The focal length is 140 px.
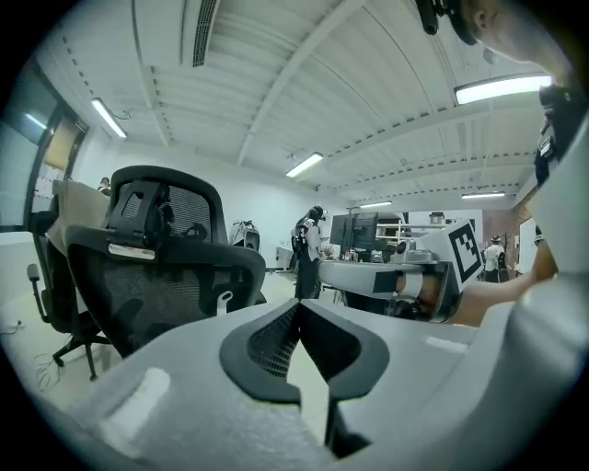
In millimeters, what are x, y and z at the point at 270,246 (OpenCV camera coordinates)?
(-715, 372, 3704)

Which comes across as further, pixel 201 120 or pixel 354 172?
pixel 354 172

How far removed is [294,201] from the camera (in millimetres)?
4075

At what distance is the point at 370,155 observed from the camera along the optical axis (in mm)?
2465

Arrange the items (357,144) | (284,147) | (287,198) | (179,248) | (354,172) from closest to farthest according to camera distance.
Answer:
(179,248) → (357,144) → (284,147) → (354,172) → (287,198)

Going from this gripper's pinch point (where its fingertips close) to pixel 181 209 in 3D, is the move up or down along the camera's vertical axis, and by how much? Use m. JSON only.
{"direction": "up", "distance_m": 0.103}

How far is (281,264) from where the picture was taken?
12.803 feet

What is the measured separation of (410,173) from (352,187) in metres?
1.793

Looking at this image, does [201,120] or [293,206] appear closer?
[201,120]

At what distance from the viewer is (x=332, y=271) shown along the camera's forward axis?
11.4 cm

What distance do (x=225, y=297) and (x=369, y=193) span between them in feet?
17.532

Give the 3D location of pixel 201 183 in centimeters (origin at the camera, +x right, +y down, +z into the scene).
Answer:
(-20.3, -10.6, 25.3)

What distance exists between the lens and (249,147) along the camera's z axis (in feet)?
8.997

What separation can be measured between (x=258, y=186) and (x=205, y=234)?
3525 millimetres

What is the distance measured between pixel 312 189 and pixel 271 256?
8.203ft

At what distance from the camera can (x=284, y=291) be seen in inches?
105.80

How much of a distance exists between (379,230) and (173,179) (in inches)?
228.91

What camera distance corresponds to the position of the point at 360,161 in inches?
110.05

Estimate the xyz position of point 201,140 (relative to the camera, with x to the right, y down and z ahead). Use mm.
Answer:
(-2098, -2052, 2361)

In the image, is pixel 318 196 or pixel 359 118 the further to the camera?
pixel 318 196

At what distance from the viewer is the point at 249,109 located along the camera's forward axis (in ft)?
5.525

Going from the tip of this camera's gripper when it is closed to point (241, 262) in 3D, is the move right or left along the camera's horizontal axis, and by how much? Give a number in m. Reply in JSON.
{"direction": "left", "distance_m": 0.122}

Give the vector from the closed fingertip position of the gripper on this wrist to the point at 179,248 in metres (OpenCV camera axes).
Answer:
(-0.209, -0.027, 0.086)

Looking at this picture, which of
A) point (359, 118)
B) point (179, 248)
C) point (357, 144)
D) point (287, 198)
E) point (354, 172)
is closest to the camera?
point (179, 248)

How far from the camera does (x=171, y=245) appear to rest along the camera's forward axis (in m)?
0.189

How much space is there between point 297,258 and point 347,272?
6.686 ft

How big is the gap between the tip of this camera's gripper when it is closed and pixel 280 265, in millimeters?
3903
